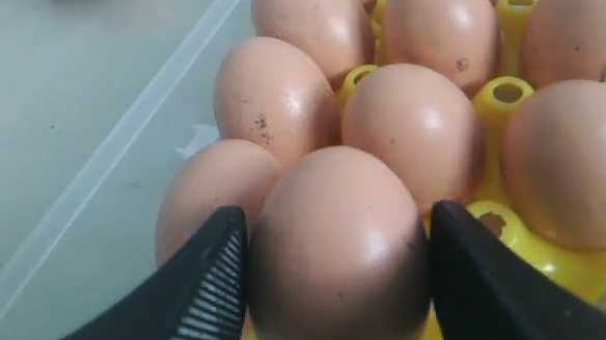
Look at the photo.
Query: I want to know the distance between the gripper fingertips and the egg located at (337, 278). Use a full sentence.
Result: Distance from the claw tips to the egg located at (337, 278) is estimated at 23 millimetres.
